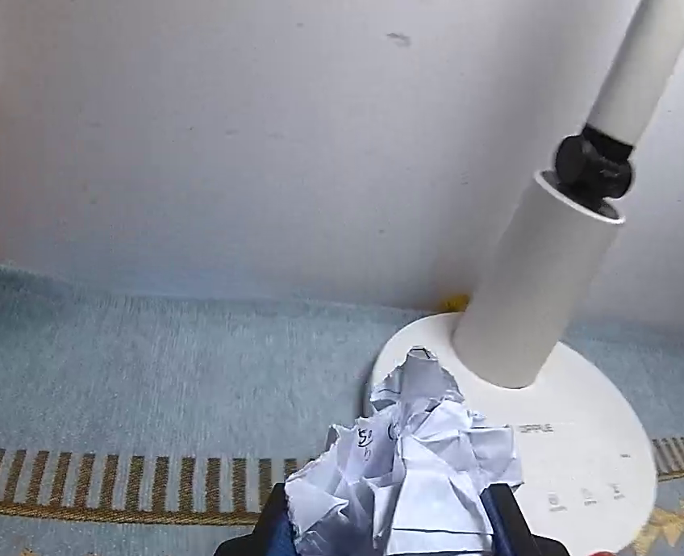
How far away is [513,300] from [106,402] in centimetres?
18.5

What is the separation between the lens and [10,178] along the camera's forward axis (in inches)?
8.18

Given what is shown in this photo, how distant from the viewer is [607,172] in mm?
182

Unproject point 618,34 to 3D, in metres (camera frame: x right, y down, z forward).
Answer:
(0.140, -0.138, 0.213)

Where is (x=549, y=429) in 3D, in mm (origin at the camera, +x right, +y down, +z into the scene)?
(99, 70, 214)

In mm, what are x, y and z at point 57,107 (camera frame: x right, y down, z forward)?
(-134, -86, 198)

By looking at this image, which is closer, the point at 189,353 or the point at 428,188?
the point at 189,353

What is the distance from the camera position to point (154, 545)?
147mm

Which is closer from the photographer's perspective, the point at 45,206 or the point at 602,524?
the point at 602,524

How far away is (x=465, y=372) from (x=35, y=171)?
239 millimetres

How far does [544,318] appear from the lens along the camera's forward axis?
21.3 cm

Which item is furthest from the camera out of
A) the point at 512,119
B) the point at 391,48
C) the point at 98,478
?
the point at 512,119

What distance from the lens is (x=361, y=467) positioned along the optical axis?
0.342 ft

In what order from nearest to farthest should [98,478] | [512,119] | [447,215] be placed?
[98,478] → [512,119] → [447,215]

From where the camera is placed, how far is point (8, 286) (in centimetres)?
19.4

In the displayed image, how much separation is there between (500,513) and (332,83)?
19.4 cm

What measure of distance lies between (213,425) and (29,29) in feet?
0.669

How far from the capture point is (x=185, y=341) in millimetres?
235

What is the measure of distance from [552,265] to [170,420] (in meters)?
0.175

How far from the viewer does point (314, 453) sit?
197mm

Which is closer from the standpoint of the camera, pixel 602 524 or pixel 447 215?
pixel 602 524

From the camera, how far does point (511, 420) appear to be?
214mm

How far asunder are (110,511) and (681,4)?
0.291m
